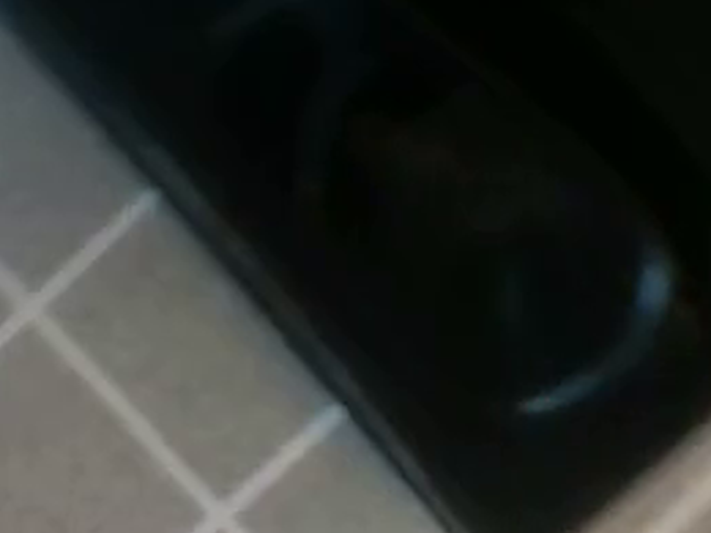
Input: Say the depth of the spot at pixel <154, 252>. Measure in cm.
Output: roughly 28.0 cm
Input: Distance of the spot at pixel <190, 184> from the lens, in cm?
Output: roughly 27.6 cm
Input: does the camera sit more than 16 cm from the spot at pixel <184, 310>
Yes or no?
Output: yes
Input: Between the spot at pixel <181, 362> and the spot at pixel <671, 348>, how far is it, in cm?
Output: roughly 7.9 cm
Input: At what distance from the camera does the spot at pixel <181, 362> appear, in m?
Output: roughly 0.277 m
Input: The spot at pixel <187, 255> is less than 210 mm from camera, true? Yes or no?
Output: no
